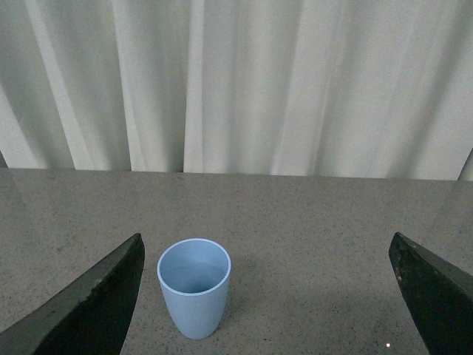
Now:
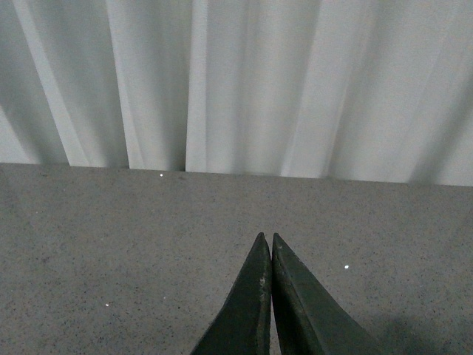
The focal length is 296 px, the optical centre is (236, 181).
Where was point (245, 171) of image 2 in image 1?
[239, 171]
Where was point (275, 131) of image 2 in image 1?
[265, 133]
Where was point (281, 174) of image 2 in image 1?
[272, 173]
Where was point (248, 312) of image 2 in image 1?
on the gripper
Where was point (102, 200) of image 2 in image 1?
[108, 198]
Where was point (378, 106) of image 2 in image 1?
[356, 109]
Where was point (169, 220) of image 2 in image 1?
[171, 214]
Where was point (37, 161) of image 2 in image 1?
[45, 166]
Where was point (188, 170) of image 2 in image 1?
[186, 171]
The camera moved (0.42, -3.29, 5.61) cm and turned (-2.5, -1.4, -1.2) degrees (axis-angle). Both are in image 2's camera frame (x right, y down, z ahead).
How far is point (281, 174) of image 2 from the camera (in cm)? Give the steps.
In image 1: (272, 173)
Lens distortion: small
With the camera's turn undone = (272, 173) rotated by (2.5, 1.4, 1.2) degrees = (280, 161)
Disparity in y = 161 - 174 = -13 px
Pixels from centre = 161 - 181 = -20 px
Depth = (focal length × move down - pixels from centre × move ahead) / disparity = (296 × (-3.29) - (-20) × 5.61) / (-13) = (-973.84 - (-112.2)) / (-13) = -861.64 / (-13) = 66.3 cm
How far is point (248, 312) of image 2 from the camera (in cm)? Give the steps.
In image 1: it moves with the camera, so can't triangulate
Depth ≈ 6.5 cm
